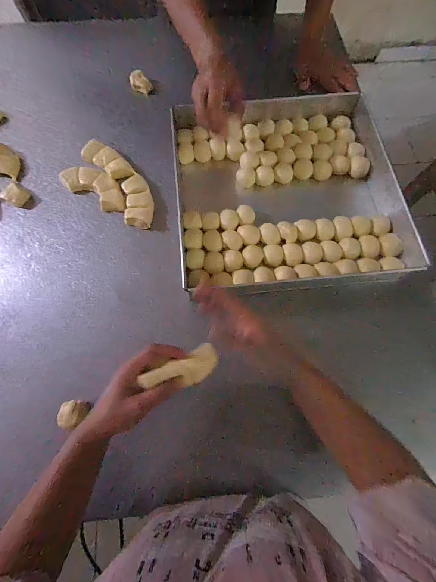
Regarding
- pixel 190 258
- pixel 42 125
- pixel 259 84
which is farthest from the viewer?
pixel 259 84

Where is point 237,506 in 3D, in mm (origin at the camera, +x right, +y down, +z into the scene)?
(25, 272, 319)

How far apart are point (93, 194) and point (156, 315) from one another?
28.9 cm

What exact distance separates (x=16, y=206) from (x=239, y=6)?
2.493 ft

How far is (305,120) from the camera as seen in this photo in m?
0.562

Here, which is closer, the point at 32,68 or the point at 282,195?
the point at 282,195

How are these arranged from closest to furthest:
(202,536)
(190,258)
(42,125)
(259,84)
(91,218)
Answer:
1. (202,536)
2. (190,258)
3. (91,218)
4. (42,125)
5. (259,84)

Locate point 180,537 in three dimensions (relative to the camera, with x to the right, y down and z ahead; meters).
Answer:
(-0.036, 0.241, 0.247)

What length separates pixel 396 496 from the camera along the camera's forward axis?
25.2 centimetres

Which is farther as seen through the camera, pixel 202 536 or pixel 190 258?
pixel 190 258

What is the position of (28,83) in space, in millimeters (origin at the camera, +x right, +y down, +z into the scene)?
(-496, -543, 660)

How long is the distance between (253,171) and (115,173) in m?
0.291

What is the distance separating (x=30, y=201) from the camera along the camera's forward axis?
52.4 centimetres

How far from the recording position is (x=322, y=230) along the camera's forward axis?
19.18 inches

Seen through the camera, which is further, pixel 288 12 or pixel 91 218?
pixel 288 12

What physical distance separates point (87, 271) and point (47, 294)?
8.1 cm

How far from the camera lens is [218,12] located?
66.6 cm

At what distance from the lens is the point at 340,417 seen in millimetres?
336

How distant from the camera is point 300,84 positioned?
0.770 metres

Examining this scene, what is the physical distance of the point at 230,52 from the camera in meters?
0.729

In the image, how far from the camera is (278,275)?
453mm

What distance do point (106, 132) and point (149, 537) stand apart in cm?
87.7

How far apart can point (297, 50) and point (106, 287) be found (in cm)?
85.1
